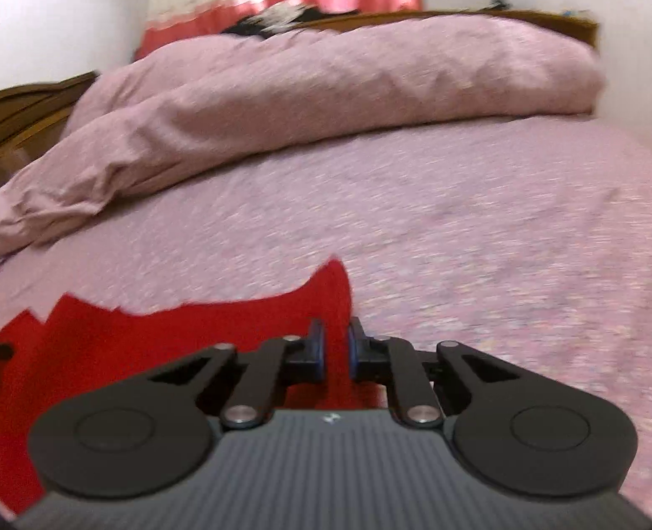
### depth from camera for the bed at 496,242
In centimetres, please. No need to be exact. Leave out the unit.
24

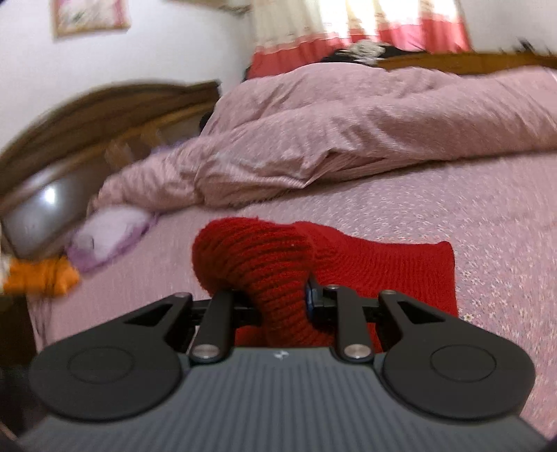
### depth from camera for the wooden headboard at 87,114
In centimetres, please. No need to be exact. Leave out the unit.
100

